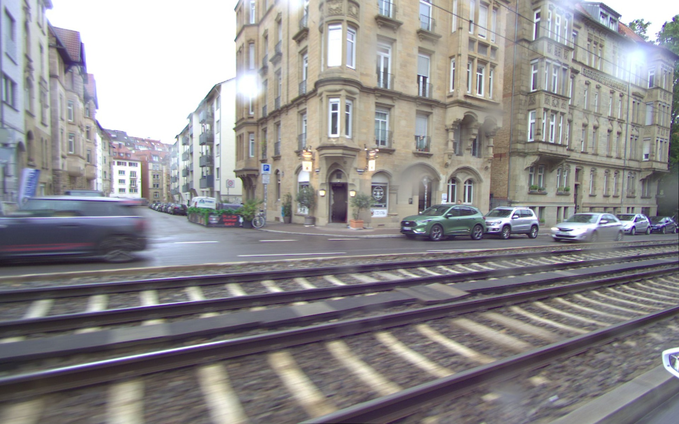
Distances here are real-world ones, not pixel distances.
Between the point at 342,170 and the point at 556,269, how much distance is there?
496 inches

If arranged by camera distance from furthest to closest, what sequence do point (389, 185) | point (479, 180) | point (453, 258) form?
point (479, 180)
point (389, 185)
point (453, 258)

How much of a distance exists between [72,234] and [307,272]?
195 inches

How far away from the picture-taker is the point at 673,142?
40.4 m

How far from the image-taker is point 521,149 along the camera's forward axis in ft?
84.9

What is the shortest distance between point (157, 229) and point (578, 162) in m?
34.2

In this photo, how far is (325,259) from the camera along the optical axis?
26.6 feet

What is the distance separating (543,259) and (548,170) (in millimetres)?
21339

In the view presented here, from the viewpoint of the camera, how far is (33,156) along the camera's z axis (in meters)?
25.3

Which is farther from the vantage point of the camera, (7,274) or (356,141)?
(356,141)

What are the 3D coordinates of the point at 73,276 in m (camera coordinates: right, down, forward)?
(-4.42, 0.99, 5.73)

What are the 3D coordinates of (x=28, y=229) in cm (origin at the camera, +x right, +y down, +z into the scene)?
(-619, 28, 687)

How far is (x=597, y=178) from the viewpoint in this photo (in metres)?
32.6

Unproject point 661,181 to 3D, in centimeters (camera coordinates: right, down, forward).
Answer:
(3693, -373, 4029)

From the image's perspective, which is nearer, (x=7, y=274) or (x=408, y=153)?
(x=7, y=274)

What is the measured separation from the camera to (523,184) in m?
26.5

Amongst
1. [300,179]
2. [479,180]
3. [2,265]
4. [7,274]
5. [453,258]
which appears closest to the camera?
[7,274]

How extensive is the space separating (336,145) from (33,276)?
13672mm

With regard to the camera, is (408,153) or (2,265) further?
(408,153)

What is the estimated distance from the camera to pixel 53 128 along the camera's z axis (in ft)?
109

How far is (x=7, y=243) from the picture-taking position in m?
6.72

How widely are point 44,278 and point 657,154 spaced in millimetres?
50083

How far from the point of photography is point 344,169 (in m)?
18.6
